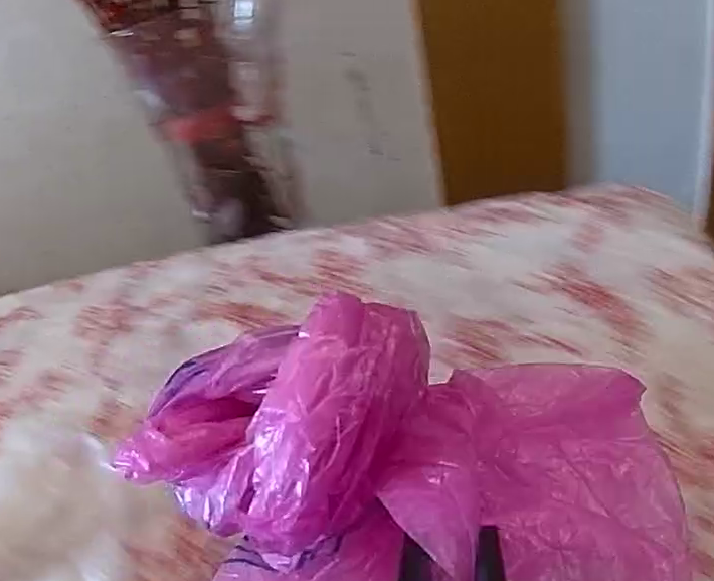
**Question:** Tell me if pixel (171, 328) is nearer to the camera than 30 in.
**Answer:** yes

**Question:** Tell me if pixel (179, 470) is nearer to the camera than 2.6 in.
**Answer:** no

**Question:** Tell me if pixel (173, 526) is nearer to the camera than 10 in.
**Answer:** yes

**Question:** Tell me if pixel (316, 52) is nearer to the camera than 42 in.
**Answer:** yes

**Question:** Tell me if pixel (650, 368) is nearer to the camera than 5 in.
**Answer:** no

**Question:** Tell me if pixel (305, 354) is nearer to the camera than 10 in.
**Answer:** yes

